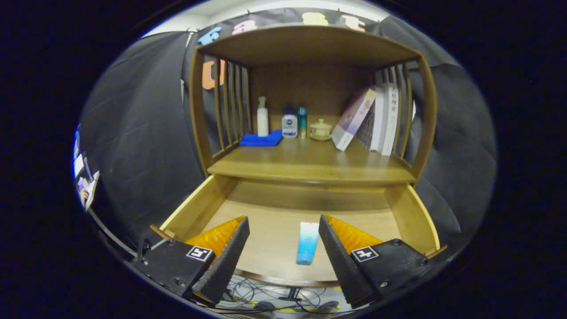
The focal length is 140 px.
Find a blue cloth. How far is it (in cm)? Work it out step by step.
Location: (253, 140)
Edges: (239, 142), (282, 136)
Apparent size = √((282 − 239)² + (142 − 136)²) = 43 px
Actual size ≈ 16.1 cm
Depth = focal length × actual size ÷ apparent size = 140 × 16.1 ÷ 43 = 52.4 cm
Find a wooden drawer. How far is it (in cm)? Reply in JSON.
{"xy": [384, 211], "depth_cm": 29.6}
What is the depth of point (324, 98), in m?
0.50
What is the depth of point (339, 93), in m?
0.48
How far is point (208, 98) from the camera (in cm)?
84.6
